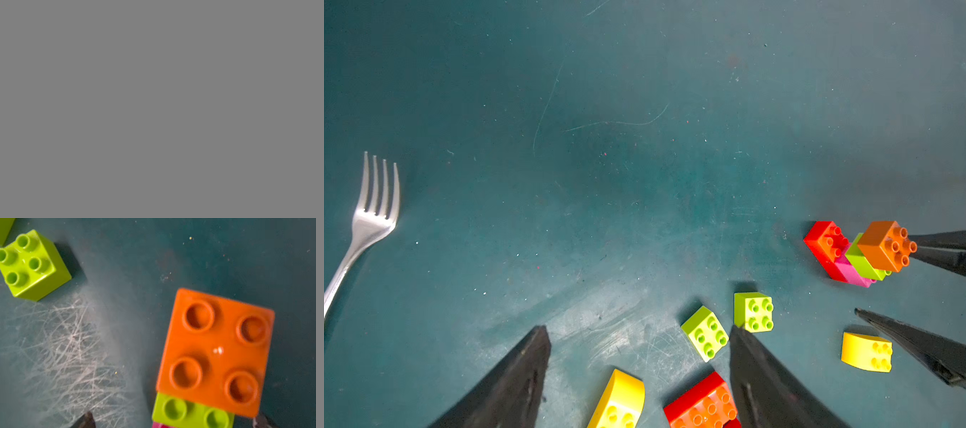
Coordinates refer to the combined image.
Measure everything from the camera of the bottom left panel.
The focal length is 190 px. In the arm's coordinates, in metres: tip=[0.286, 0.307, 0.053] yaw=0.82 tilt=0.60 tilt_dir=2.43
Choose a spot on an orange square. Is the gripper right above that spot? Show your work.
Orange square: pixel (216, 352)
Spot straight below the gripper: (167, 425)
Gap right in the image ≈ 0.015 m
Gap up in the image ≈ 0.035 m
Image right, in the arm's axes = (cos(yaw), sin(yaw)) = (cos(0.82), sin(0.82)) = (0.682, 0.731)
Image up, in the arm's axes = (-sin(yaw), cos(yaw)) = (-0.731, 0.682)
Move = gap right × image right + gap up × image up = 0.015 × (0.682, 0.731) + 0.035 × (-0.731, 0.682) = (-0.015, 0.035) m
Target = tip + move = (0.286, 0.307) + (-0.015, 0.035) = (0.271, 0.342) m
Distance to move = √((-0.015)² + 0.035²) = 0.038 m
Lined up (within 0.02 m)? 0.038 ≥ 0.02, so no
